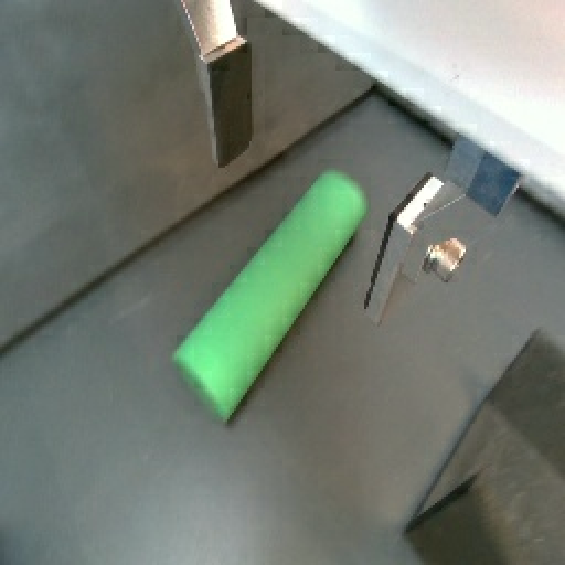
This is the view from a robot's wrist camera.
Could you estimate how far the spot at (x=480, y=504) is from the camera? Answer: Maybe 11.4 cm.
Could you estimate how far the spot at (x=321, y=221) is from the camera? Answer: Maybe 23.1 cm.
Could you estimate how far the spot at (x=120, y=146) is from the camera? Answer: Maybe 23.7 cm.
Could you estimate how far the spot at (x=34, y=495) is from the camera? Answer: Maybe 17.8 cm.
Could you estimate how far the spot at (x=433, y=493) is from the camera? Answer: Maybe 17.6 cm.
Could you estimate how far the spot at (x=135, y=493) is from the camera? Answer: Maybe 18.0 cm.
